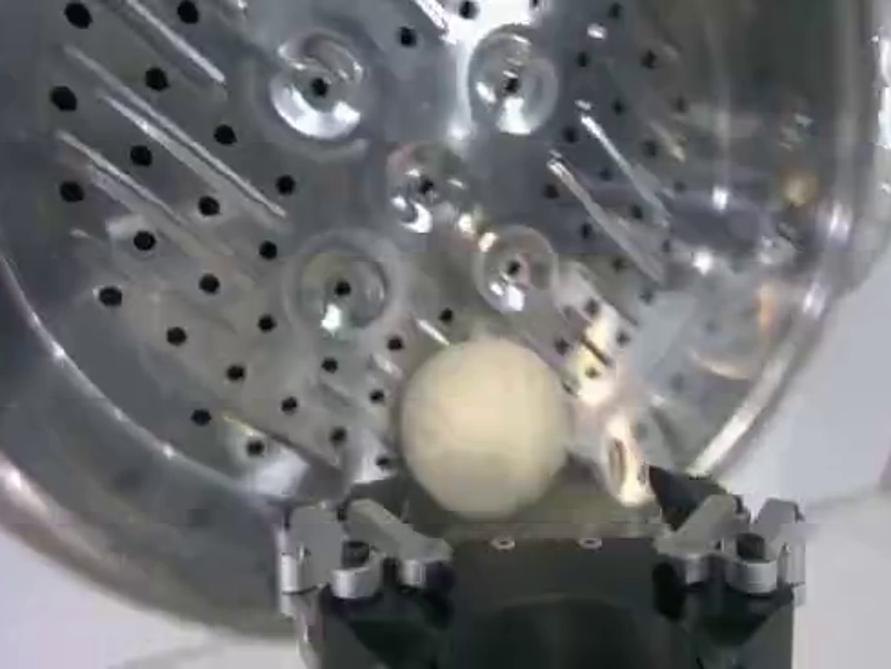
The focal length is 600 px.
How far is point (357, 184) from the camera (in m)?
0.222
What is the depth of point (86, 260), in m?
0.195
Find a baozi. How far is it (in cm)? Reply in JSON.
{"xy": [480, 428], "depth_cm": 22.6}
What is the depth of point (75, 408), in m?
0.193
